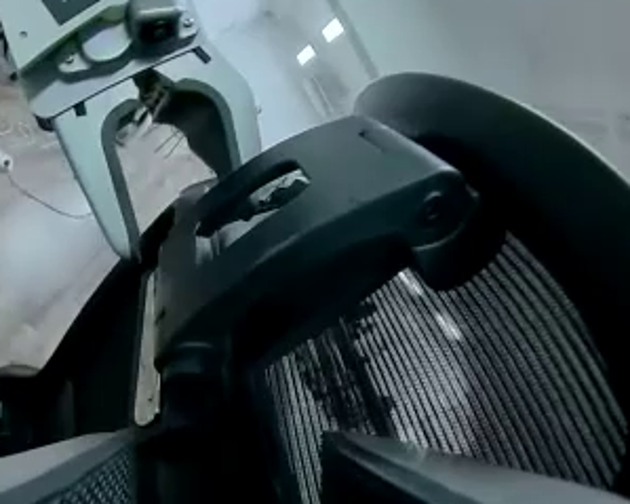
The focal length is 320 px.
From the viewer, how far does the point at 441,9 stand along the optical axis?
8.986ft

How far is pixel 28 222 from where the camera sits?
1.372 metres

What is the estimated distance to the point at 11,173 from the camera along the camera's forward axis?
135.9 cm

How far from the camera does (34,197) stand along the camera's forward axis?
1499 mm

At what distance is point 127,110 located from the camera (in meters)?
0.157

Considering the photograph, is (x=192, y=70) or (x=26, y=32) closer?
(x=26, y=32)

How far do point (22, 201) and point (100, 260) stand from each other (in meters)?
0.689

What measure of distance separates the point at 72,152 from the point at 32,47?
60 mm

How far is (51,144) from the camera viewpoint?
1.870 m

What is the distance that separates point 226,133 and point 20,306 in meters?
1.668

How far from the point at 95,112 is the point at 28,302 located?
5.535 ft

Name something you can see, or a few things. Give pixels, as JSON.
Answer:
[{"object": "mesh", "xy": [489, 346]}]

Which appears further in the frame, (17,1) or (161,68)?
(161,68)

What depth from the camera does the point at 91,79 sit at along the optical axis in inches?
5.25

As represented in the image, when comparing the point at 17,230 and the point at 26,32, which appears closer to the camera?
the point at 26,32

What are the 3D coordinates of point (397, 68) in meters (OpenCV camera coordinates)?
(0.867, -1.756, 2.996)

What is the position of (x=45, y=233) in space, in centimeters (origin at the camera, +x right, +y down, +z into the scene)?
(-161.6, -14.6, 148.0)

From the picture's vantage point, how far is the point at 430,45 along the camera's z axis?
290.2cm
